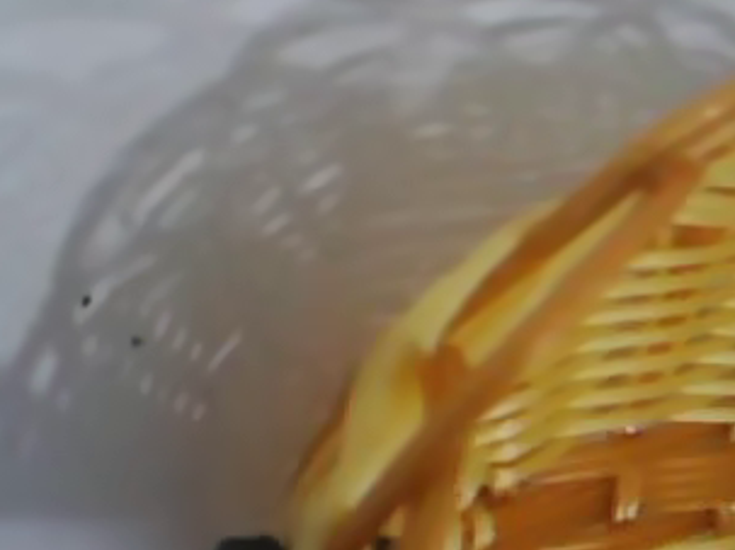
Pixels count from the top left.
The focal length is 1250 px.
Measure point (694, 47) to point (435, 83), straight line. I need it in cm. Don't use digits.
five centimetres
What distance is point (260, 1) from the camera at (cm)? Don't use digits.
fourteen centimetres
How far is point (110, 175) from where the picture was taken (cm)? Don't use digits.
thirteen centimetres
Find which of point (221, 52) and point (694, 47) lies farther from the camera.
point (694, 47)
